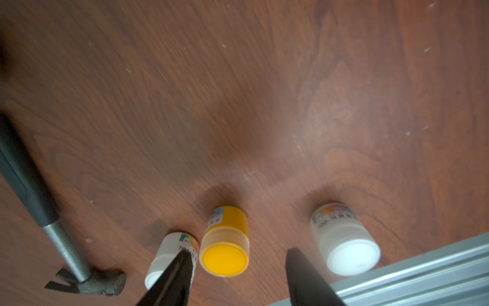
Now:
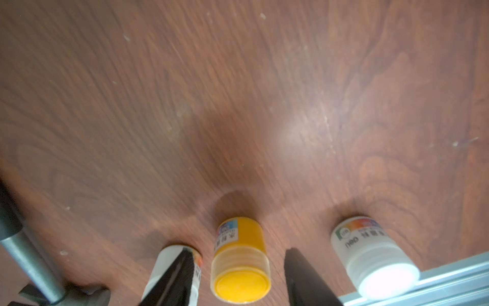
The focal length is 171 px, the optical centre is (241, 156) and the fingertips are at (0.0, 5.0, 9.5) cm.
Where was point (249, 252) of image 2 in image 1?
[231, 231]
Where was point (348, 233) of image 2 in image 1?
[320, 217]
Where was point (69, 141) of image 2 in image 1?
[91, 148]
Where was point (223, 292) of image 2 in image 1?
[209, 264]
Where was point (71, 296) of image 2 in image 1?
[95, 277]
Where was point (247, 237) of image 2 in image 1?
[230, 220]
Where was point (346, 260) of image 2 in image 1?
[319, 240]
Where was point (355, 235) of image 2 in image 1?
[325, 218]
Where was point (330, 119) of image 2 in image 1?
[290, 120]
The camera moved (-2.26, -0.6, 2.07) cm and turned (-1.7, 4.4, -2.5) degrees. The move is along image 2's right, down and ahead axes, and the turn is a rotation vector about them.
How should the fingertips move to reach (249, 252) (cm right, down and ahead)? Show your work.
Same point in image 1: (231, 231)
Lens distortion: small
Corrected for the turn = (231, 231) rotated by (1.7, -4.4, 2.5) degrees = (215, 225)
Disparity in x = 215 - 249 = -34 px
Pixels from centre = 215 - 241 = -26 px
Depth = (focal length * move right - pixels from centre * move ahead) / disparity = (171 * (-2.26) - (-26) * 2.07) / (-34) = (-386.46 - (-53.82)) / (-34) = -332.64 / (-34) = 9.8 cm
Right of the camera ~ 0.5 cm
Down from the camera ~ 5.1 cm
Offset = (right, down, depth) - fingertips = (0.5, 5.1, 9.8) - (0.0, 5.0, 9.5) = (0.5, 0.1, 0.3) cm
Between the fingers? yes
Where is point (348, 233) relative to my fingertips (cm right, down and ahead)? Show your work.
Same point in image 1: (320, 217)
Lens distortion: small
Corrected for the turn = (320, 217) rotated by (1.7, -4.4, 2.5) degrees = (301, 213)
Disparity in x = 301 - 348 = -47 px
Pixels from centre = 301 - 241 = 60 px
Depth = (focal length * move right - pixels from centre * move ahead) / disparity = (171 * (-2.26) - 60 * 2.07) / (-47) = (-386.46 - 124.2) / (-47) = -510.66 / (-47) = 10.9 cm
Right of the camera ~ 6.8 cm
Down from the camera ~ 4.5 cm
Offset = (right, down, depth) - fingertips = (6.8, 4.5, 10.9) - (0.0, 5.0, 9.5) = (6.8, -0.5, 1.4) cm
Between the fingers? no
